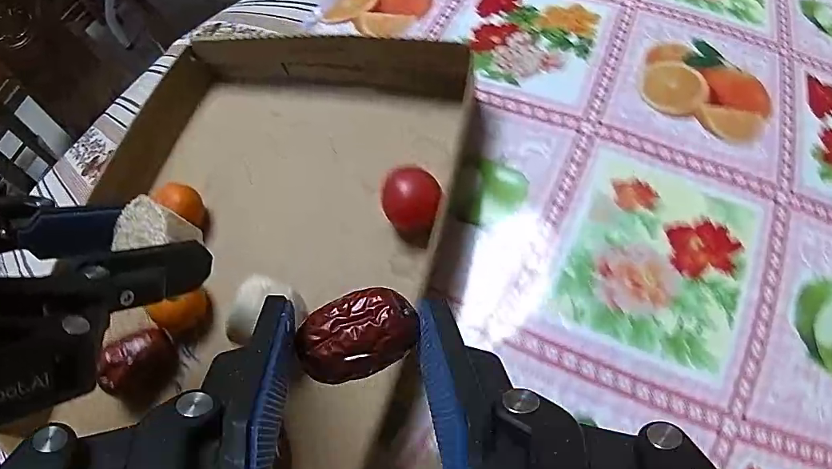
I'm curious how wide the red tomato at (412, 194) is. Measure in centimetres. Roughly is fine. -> 3
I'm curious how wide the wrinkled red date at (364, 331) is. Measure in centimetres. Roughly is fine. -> 2
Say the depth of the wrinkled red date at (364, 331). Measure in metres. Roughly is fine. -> 0.11
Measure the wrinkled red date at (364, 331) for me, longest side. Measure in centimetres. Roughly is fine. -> 3
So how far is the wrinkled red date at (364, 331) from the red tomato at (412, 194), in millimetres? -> 123
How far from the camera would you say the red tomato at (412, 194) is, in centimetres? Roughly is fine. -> 23
